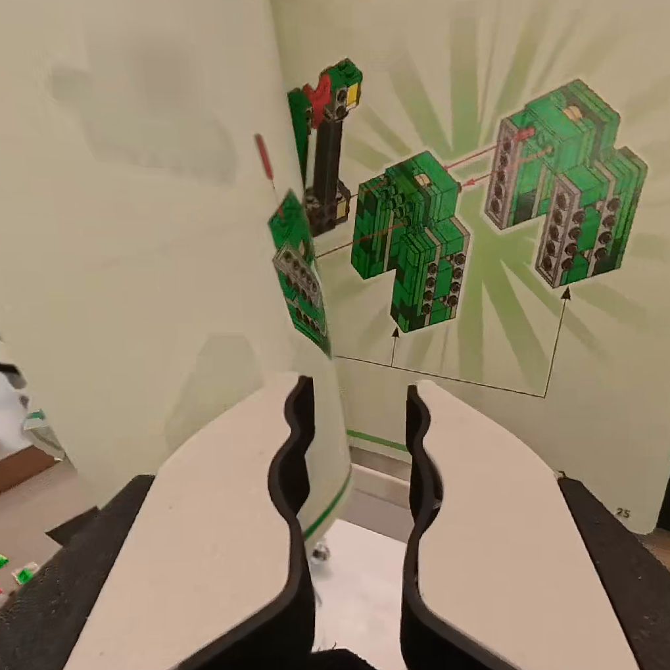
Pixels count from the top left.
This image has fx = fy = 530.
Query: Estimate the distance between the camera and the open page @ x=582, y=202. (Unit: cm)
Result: roughly 16.1 centimetres
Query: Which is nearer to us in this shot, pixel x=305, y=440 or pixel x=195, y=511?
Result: pixel x=195, y=511
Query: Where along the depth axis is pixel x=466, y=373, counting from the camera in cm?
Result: roughly 18.0 centimetres
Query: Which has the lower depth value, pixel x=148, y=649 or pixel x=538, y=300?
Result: pixel x=148, y=649
